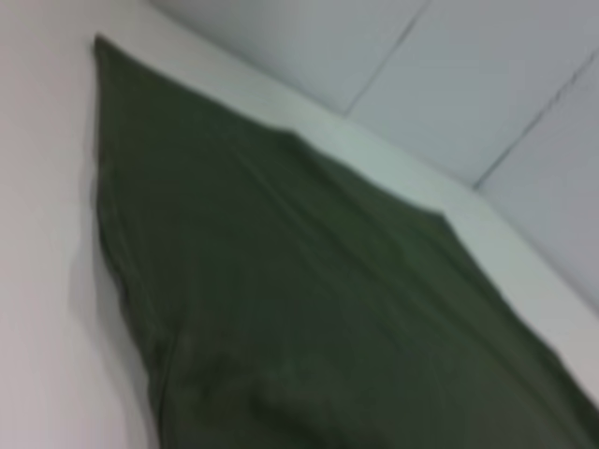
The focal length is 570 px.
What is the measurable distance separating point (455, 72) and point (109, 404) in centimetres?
91.5

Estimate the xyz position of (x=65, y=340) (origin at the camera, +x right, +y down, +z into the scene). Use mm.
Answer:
(-97, 48, 244)

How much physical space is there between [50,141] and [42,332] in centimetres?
16.5

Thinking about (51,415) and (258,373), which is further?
(258,373)

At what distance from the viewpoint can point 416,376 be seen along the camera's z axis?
1.298 ft

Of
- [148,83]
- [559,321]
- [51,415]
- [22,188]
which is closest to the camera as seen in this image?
[51,415]

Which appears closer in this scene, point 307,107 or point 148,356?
point 148,356

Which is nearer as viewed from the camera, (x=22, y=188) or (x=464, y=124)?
(x=22, y=188)

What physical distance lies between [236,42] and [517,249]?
0.56 meters

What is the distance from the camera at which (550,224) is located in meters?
1.04

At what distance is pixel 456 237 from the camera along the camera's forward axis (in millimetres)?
741

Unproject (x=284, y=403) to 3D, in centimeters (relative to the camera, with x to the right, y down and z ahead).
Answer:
(-0.4, 8.3, 27.2)

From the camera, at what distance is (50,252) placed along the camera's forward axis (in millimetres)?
283

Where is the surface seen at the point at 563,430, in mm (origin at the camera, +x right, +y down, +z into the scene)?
(218, 164, 465)

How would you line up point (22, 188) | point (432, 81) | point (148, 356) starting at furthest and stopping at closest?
point (432, 81), point (22, 188), point (148, 356)

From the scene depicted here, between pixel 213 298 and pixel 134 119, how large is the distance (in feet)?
0.66

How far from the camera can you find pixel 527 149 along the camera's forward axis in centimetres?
112.0

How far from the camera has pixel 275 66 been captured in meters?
0.90

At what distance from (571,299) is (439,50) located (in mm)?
456

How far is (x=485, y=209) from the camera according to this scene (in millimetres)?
1052

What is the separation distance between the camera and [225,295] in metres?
0.34

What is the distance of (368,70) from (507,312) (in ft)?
1.61

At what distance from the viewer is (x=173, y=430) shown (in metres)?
0.23
